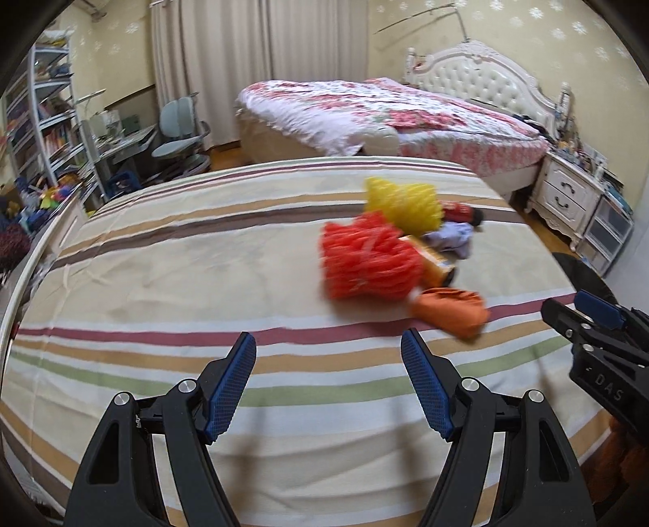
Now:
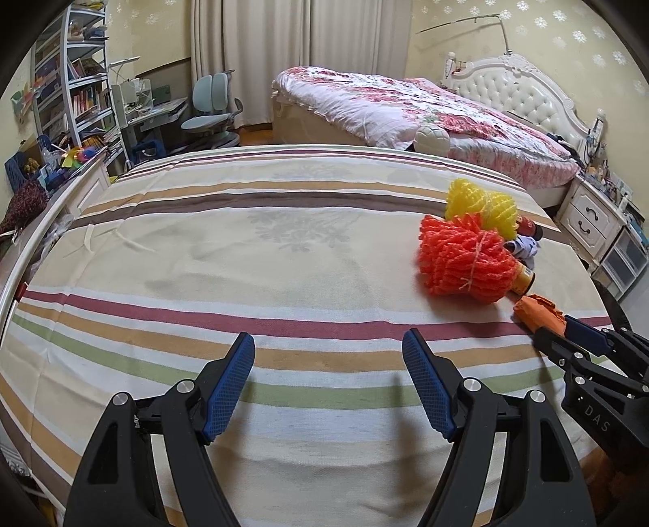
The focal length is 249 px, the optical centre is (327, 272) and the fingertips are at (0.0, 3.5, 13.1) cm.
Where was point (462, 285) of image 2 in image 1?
[354, 286]
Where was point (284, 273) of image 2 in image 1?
[207, 292]
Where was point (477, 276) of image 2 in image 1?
[367, 275]
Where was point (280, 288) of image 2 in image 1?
[202, 306]
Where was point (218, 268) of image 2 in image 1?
[160, 293]
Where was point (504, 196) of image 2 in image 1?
[422, 186]
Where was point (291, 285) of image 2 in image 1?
[211, 302]
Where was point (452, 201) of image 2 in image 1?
[368, 201]
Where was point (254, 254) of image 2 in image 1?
[185, 279]
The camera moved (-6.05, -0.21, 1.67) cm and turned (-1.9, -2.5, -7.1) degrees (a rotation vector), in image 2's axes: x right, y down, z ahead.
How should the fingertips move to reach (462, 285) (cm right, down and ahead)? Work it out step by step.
Match in image 1: (354, 286)
Lens distortion: too large to triangulate
Estimated depth ≈ 14.0 cm
Right of the camera ≈ 8.4 cm
Down from the camera ≈ 0.8 cm
Offset = (right, down, depth) - fingertips = (8.4, 0.8, 14.0) - (0.0, 3.5, 13.1) = (8.4, -2.7, 0.9) cm
If I closed now, would that point be between the fingertips? no
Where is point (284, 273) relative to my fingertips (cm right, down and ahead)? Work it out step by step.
Match in image 1: (207, 292)
Lens distortion: too large to triangulate
Estimated depth ≈ 17.1 cm
Right of the camera = (x - centre x) * depth / focal length = (284 - 327) * 17.1 / 249 = -3.0 cm
Down from the camera = (y - centre y) * depth / focal length = (273 - 272) * 17.1 / 249 = 0.1 cm
Offset = (right, down, depth) - fingertips = (-3.0, 0.1, 17.1) - (0.0, 3.5, 13.1) = (-3.0, -3.4, 4.0) cm
If I closed now, would that point be between the fingertips? no
